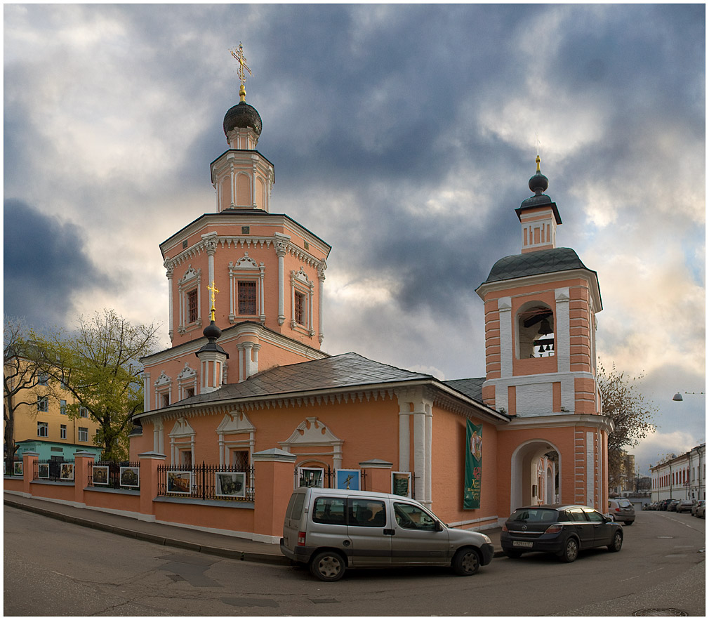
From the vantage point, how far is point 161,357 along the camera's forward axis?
2738cm

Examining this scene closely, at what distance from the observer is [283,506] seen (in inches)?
556

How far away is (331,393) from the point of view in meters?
17.2

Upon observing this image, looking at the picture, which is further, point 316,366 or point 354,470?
point 316,366

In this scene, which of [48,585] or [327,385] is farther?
[327,385]

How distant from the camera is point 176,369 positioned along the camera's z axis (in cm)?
2653

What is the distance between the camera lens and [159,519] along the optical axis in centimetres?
1744

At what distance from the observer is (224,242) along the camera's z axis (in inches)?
1038

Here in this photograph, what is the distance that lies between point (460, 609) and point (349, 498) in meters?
3.04

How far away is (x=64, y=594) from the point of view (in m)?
8.23

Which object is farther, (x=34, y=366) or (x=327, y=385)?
(x=34, y=366)

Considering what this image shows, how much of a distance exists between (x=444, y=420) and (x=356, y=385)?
287 cm

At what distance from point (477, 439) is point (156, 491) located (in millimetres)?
9655

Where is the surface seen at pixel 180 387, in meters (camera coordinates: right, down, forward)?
(-7.11, 3.17, 26.03)

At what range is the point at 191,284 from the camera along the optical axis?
26.9 metres

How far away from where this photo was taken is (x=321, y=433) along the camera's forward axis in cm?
1755

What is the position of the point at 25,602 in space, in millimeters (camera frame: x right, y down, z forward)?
(-3982, 3544, 7738)

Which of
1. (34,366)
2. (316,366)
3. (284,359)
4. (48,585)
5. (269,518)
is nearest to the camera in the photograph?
(48,585)

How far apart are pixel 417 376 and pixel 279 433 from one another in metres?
4.87

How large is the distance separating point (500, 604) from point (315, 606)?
8.28 feet

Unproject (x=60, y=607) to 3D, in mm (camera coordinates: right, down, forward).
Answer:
(-3521, 3559, 7660)

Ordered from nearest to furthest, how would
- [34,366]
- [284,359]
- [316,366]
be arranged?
[316,366]
[284,359]
[34,366]

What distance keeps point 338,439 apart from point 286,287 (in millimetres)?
10568
